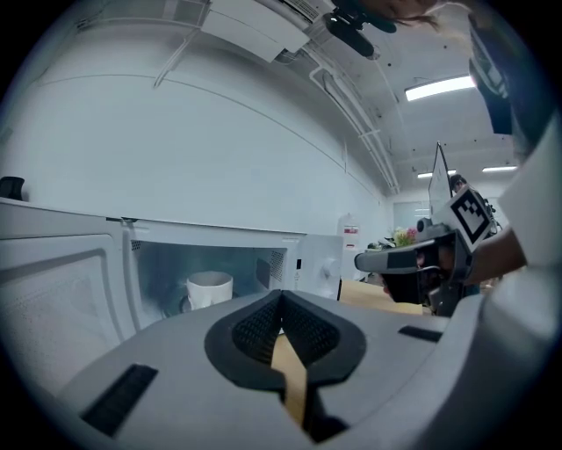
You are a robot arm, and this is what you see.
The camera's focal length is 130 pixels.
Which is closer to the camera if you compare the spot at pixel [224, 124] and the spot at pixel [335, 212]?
Going with the spot at pixel [224, 124].
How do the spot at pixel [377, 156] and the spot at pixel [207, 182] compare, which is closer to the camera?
The spot at pixel [207, 182], by the look of it.
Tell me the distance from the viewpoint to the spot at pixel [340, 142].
That's 6.9 feet.
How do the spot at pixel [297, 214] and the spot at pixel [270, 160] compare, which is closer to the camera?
The spot at pixel [270, 160] is closer.
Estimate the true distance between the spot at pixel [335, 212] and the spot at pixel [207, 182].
My estimate is 5.5 feet.
